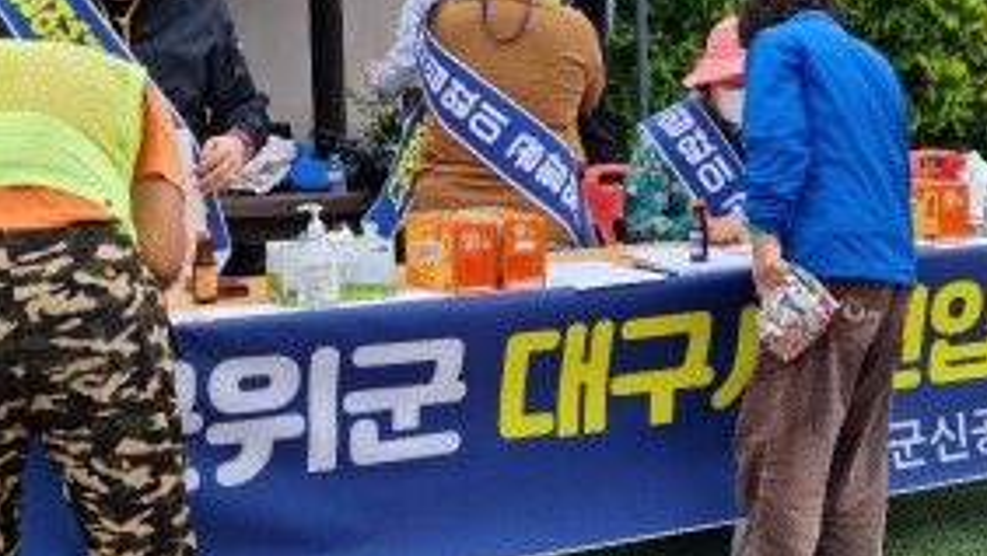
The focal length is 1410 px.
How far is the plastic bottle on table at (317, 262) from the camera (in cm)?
310.0
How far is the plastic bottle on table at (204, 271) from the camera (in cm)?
324.0
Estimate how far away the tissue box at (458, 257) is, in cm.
329.2
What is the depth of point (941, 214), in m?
3.951
